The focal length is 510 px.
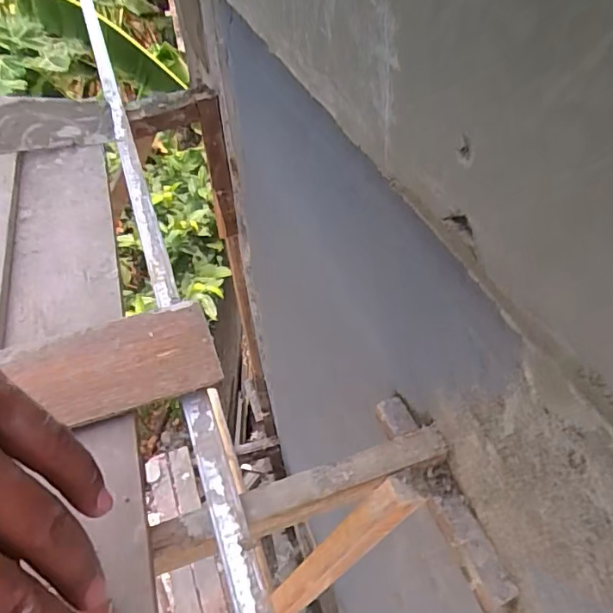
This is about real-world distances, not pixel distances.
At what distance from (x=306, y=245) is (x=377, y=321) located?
1.678 ft

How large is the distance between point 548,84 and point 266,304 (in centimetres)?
189.9

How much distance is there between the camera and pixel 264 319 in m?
2.186

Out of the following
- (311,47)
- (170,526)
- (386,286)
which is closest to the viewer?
(311,47)

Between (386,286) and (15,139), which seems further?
(386,286)

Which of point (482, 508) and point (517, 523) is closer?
point (517, 523)

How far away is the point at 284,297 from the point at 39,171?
1.123 metres

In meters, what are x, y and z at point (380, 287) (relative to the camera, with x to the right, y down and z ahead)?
(0.291, -0.073, 2.011)

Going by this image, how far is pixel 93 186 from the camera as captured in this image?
3.566 ft

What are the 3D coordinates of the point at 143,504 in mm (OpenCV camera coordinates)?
(-194, 235, 604)

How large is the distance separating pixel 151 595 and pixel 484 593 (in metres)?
0.381

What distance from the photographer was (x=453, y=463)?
648 millimetres

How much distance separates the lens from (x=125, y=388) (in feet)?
2.188

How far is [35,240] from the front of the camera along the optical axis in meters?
0.936

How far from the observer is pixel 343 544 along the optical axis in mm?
697

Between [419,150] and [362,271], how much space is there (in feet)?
5.061

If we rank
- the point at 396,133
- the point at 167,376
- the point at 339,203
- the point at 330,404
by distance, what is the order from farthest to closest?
the point at 330,404 → the point at 339,203 → the point at 167,376 → the point at 396,133

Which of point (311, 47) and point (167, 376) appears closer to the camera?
point (311, 47)

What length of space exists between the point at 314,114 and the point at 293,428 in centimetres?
169.8

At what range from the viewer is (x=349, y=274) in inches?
77.82

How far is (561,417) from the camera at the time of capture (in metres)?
0.417

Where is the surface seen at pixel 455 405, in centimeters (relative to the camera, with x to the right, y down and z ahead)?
(17.4, 11.6, 59.1)

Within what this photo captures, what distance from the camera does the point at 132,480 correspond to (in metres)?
0.617
